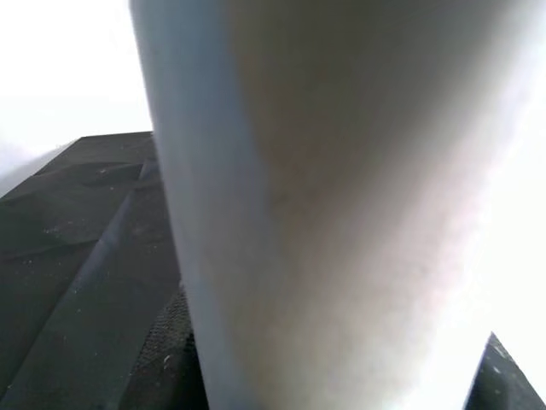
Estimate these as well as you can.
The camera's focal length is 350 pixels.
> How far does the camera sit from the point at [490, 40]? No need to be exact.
0.04 m or so.
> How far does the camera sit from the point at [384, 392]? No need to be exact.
0.06 m or so.
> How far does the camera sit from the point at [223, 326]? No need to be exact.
0.06 m or so.
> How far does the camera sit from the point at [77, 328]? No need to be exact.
0.25 m or so.
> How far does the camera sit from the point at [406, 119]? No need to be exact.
0.04 m or so.
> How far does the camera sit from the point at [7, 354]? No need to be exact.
0.24 m or so.
